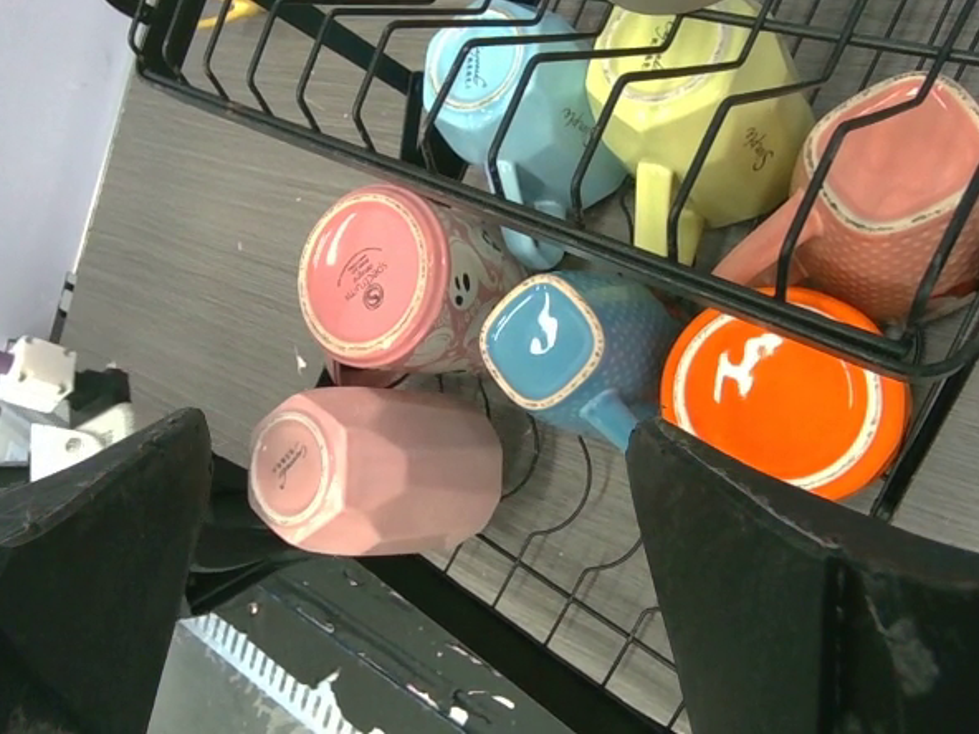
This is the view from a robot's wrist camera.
### If a waterline drawn on the image rose steadily from its bottom edge, which of the yellow cup located at (665, 106) or the pink cup located at (374, 460) would it reach last?
The yellow cup

### Suppose the robot spins its wrist half a turn around the camera's viewing axis. Would the blue cup located at (549, 131) then appear right or left of the pink cup located at (374, 460)?
Left

### If a grasp were aimed at the exact centre of this view, on which side of the yellow cup located at (665, 106) would the gripper close, right or left?
Left

### Sorting the image centre and the yellow cup located at (665, 106) by x descending, which comes first, the centre or the object?
The object

### Suppose a hand presses on the camera-view left side of the orange cup located at (783, 404) and shoves it sideways; will the orange cup located at (783, 404) go toward the gripper or away from the gripper?
Away from the gripper

### Does the orange cup located at (783, 404) sit sideways between the pink cup located at (374, 460) and the image's left edge?
No

